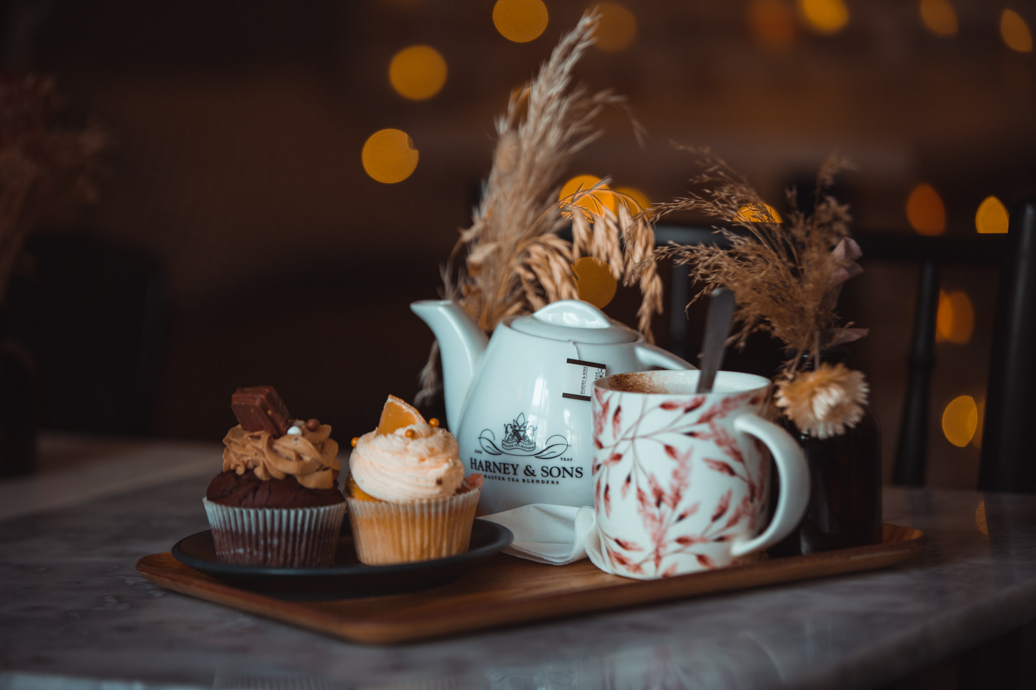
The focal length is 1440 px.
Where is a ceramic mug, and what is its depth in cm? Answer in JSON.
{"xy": [689, 474], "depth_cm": 72.1}
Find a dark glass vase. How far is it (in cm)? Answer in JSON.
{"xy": [838, 483], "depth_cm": 77.6}
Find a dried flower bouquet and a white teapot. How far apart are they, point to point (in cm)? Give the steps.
Dried flower bouquet: pixel (534, 213), depth ≈ 93.7 cm
White teapot: pixel (532, 395), depth ≈ 83.4 cm
Difference across the image ≈ 11.5 cm
Depth difference = 93.7 − 83.4 = 10.3 cm
Total distance = √(difference across the image² + depth difference²) = √(11.5² + 10.3²) = 15.4 cm
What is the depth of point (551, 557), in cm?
77.5
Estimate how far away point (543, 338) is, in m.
0.840
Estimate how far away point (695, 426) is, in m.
0.720
